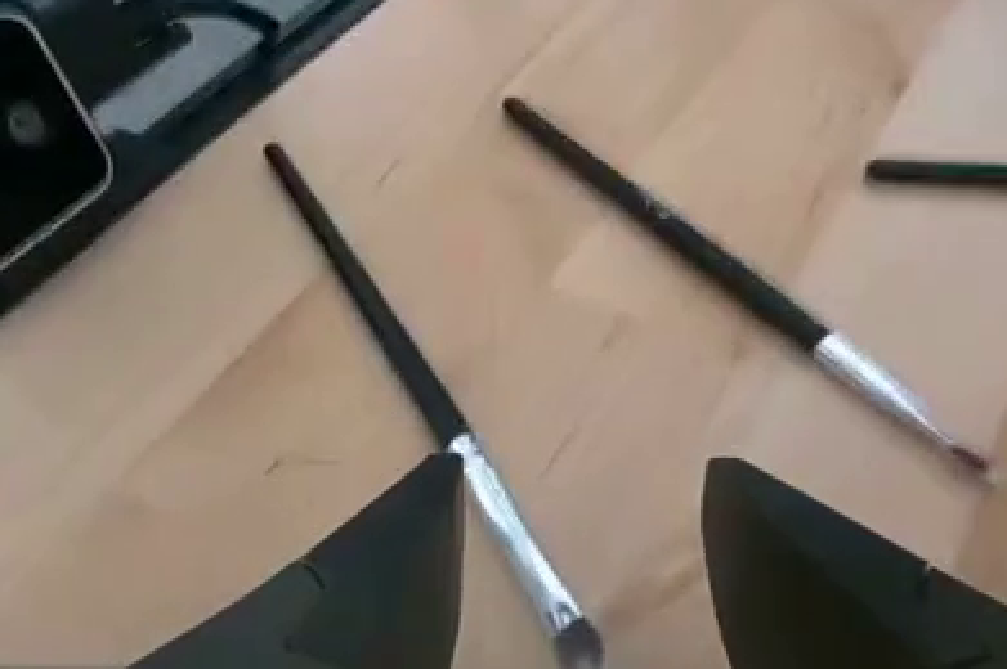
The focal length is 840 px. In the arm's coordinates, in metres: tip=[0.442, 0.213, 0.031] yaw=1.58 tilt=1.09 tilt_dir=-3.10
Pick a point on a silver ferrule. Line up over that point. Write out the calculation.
Silver ferrule: pixel (557, 605)
Where the gripper would land: (596, 651)
Offset right in the picture ≈ -0.006 m
Offset up in the picture ≈ 0.008 m
Picture right, in the arm's axes = (cos(yaw), sin(yaw)) = (cos(1.58), sin(1.58)) = (-0.009, 1.000)
Picture up, in the arm's axes = (-sin(yaw), cos(yaw)) = (-1.000, -0.009)
Move = offset right × picture right + offset up × picture up = -0.006 × (-0.009, 1.000) + 0.008 × (-1.000, -0.009) = (-0.008, -0.006) m
New position = tip + move = (0.442, 0.213) + (-0.008, -0.006) = (0.434, 0.207) m
Distance to move = √((-0.008)² + (-0.006)²) = 0.010 m
Lined up to begin with (within 0.02 m)? 0.010 < 0.02, so yes
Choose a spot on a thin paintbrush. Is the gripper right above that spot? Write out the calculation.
Thin paintbrush: pixel (838, 356)
Where the gripper would land: (596, 651)
Offset right in the picture ≈ 0.051 m
Offset up in the picture ≈ 0.056 m
Picture right, in the arm's axes = (cos(yaw), sin(yaw)) = (cos(1.58), sin(1.58)) = (-0.009, 1.000)
Picture up, in the arm's axes = (-sin(yaw), cos(yaw)) = (-1.000, -0.009)
Move = offset right × picture right + offset up × picture up = 0.051 × (-0.009, 1.000) + 0.056 × (-1.000, -0.009) = (-0.056, 0.050) m
New position = tip + move = (0.442, 0.213) + (-0.056, 0.050) = (0.386, 0.263) m
Distance to move = √((-0.056)² + 0.050²) = 0.075 m
Lined up (within 0.02 m)? 0.075 ≥ 0.02, so no
